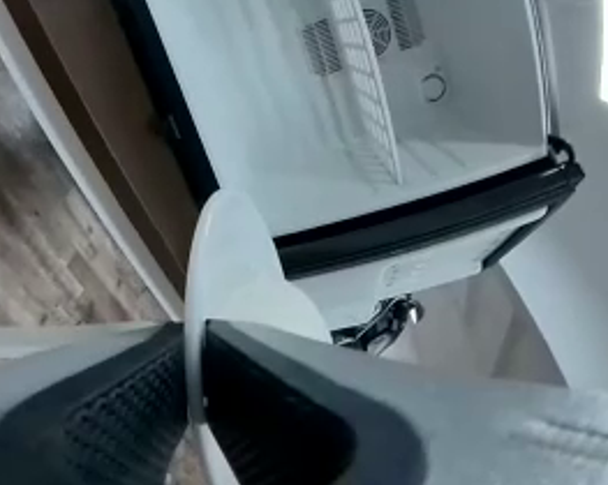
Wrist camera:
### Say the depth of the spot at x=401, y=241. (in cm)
About 43.5 centimetres

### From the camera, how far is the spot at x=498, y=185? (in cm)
About 44.3 centimetres

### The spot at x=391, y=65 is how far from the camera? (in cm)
About 54.9 centimetres

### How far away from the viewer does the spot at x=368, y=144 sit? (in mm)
About 577 millimetres

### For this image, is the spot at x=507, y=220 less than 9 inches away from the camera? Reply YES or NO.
NO

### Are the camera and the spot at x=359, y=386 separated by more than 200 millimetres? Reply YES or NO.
NO

